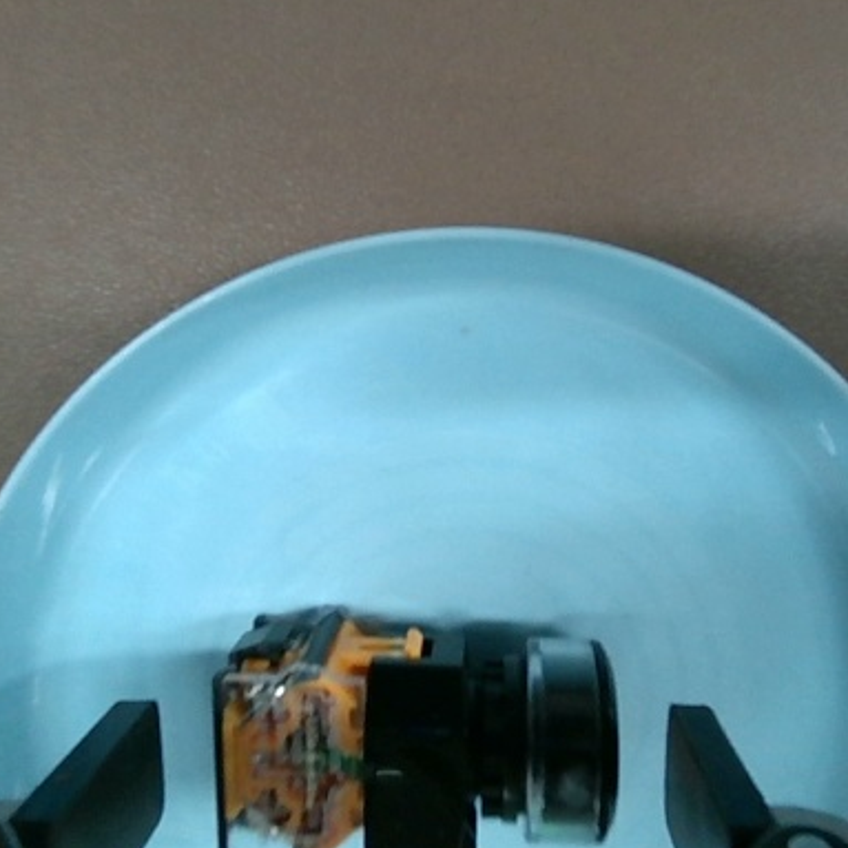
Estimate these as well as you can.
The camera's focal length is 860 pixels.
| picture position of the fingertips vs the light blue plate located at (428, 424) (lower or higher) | lower |
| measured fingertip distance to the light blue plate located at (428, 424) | 6.4 cm |
